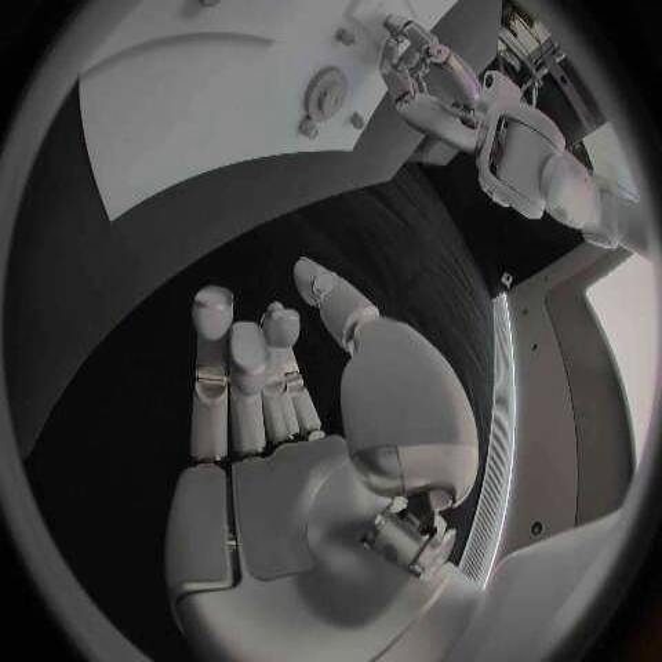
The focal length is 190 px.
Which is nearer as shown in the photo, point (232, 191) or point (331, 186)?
point (232, 191)

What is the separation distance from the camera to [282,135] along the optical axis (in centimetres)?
18.1

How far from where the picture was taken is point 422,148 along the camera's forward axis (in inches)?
28.57

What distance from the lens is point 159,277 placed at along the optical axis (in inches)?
7.73

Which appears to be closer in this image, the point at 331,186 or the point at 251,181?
the point at 251,181

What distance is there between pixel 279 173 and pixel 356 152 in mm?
220

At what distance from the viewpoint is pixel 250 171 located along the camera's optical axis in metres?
0.200

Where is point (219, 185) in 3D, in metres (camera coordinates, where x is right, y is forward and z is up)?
(-0.127, 0.179, 0.142)

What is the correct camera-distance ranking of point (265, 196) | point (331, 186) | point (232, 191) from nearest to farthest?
1. point (232, 191)
2. point (265, 196)
3. point (331, 186)

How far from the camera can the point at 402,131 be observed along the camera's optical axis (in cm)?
38.2

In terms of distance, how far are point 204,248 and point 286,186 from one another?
161 millimetres

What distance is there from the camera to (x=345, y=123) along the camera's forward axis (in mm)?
232

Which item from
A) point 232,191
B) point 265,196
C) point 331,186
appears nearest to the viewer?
point 232,191

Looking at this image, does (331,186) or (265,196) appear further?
(331,186)

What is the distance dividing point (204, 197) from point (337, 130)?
0.221 metres

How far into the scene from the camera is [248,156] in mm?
173

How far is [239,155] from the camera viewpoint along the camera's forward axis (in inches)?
6.40

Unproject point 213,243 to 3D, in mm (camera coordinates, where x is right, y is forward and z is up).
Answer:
(-176, 252, 111)

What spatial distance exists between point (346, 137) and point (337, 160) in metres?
0.061

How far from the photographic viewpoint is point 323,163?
30.5 centimetres

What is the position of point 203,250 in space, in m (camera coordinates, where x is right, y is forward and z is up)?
(-0.187, 0.242, 0.100)

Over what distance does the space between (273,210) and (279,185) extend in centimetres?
5.4

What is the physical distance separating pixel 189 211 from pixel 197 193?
2.2cm
